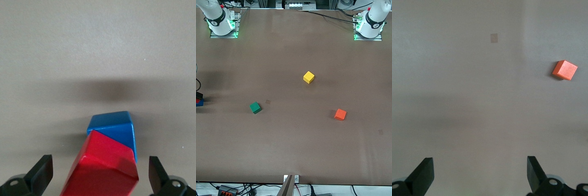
The small matte red cube at (100, 171) has a depth from the camera of 12.9 centimetres.
From where the picture was taken, the small dark blue cube at (116, 126) is about 17.1 centimetres away.
The depth of the spot at (160, 90) is 20.6 centimetres.
A string stretched from the small dark blue cube at (116, 126) to the spot at (148, 119) would measure 6.5 centimetres.
Along the camera's viewing axis, the spot at (156, 138) is 21.9 centimetres out.
Relative to the camera, the spot at (178, 175) sits at a depth of 22.7 centimetres.
Relative to the camera, the spot at (135, 21) sits at a depth of 19.3 centimetres.
Measured from the camera, the spot at (148, 119) is 21.4 centimetres away.
